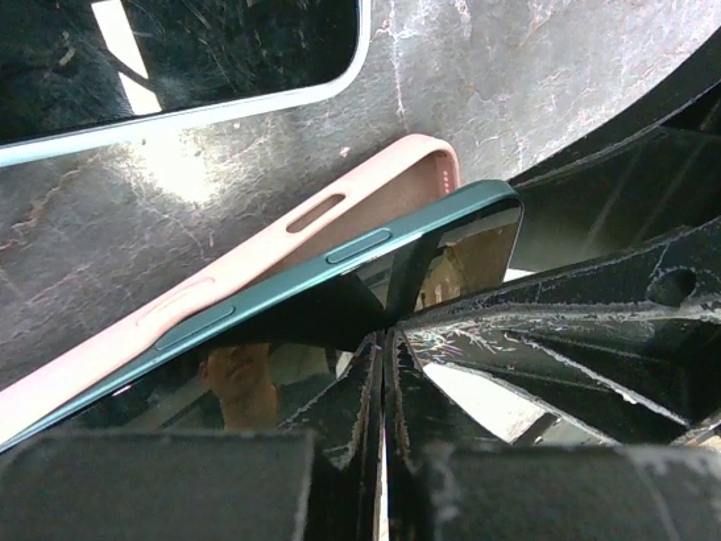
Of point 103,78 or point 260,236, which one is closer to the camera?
point 103,78

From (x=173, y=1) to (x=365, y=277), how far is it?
74 mm

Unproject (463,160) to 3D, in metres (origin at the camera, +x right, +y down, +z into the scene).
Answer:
(0.036, -0.039, 0.180)

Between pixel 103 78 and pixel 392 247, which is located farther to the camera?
pixel 392 247

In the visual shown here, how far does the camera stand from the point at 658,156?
127mm

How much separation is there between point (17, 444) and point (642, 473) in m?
0.109

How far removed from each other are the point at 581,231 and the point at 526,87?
0.066 m

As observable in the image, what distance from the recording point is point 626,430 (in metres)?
0.139

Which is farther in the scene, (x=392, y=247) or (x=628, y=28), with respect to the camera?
(x=628, y=28)

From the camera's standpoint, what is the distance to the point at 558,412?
0.471 feet

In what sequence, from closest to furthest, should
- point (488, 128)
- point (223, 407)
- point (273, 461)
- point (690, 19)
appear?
point (273, 461), point (223, 407), point (488, 128), point (690, 19)

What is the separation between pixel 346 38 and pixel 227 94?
0.104 ft

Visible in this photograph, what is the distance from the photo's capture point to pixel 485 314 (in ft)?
0.430

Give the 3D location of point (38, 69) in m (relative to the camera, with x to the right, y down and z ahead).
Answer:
(-0.052, -0.033, 0.087)

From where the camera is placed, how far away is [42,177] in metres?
0.103

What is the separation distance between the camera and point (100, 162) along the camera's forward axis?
0.357 feet

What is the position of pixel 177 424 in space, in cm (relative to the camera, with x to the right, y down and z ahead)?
(-4.2, 3.5, 12.1)

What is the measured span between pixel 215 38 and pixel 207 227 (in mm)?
45

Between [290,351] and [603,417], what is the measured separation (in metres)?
0.089

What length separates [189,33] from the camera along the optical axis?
0.098m

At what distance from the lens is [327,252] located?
0.422 feet

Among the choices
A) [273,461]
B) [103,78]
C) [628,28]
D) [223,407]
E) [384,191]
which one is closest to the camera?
[273,461]

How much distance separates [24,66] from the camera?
8.5 cm
